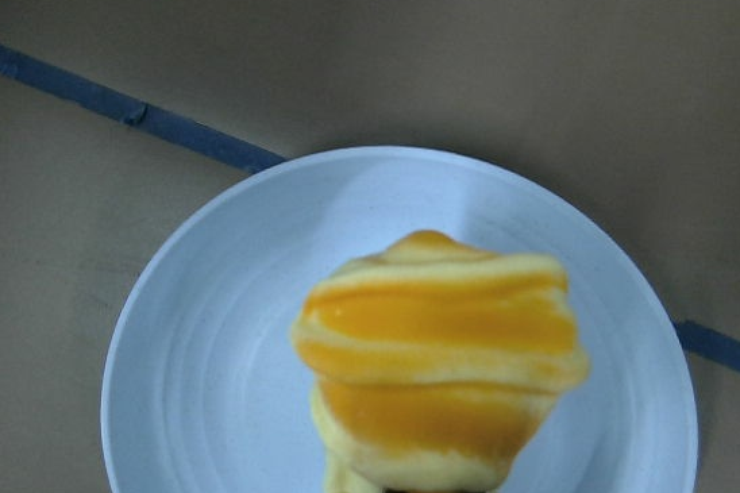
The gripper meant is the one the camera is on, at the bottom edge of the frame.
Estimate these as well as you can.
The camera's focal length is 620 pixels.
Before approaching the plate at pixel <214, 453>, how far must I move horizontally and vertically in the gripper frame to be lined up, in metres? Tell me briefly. Move the gripper 0.076 metres left and 0.022 metres down.
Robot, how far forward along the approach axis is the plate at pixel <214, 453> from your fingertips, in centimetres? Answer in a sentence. Projected onto the approach axis, the distance from the fingertips to the plate at pixel <214, 453> comes to 7.7 centimetres.
